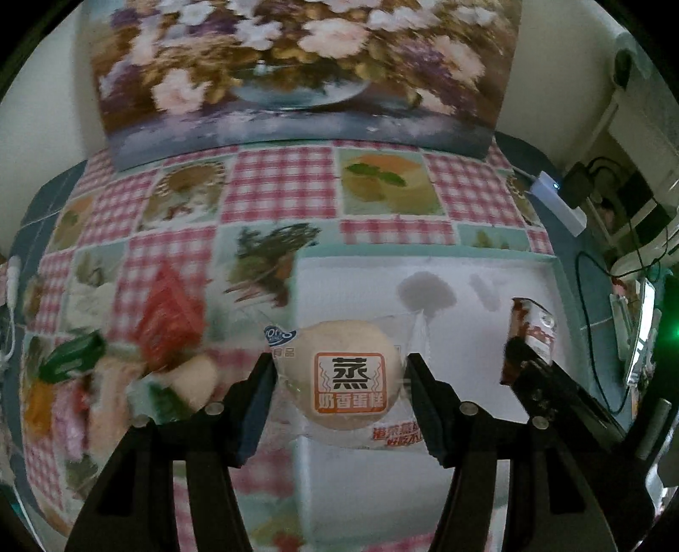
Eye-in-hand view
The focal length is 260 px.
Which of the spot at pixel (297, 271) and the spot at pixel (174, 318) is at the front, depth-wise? spot at pixel (174, 318)
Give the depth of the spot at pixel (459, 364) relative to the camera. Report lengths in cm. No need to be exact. 20
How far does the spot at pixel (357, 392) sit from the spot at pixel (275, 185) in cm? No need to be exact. 24
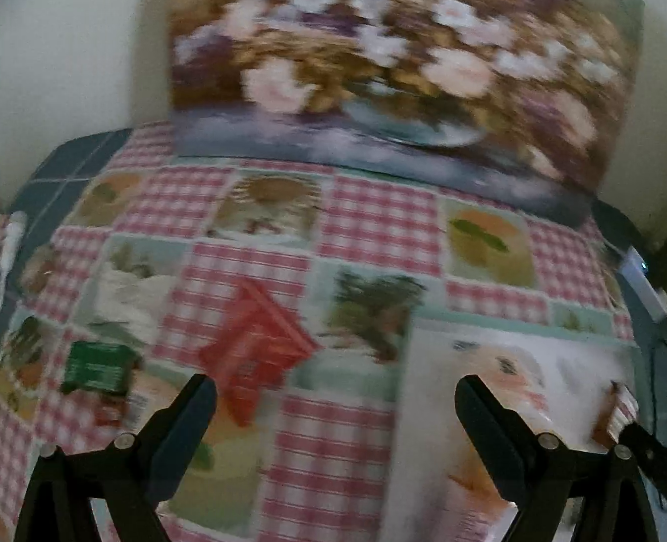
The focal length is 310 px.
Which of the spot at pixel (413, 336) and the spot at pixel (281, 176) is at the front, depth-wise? spot at pixel (413, 336)
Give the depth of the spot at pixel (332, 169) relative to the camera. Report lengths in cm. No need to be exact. 36
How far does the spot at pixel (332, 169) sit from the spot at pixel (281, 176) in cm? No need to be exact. 6
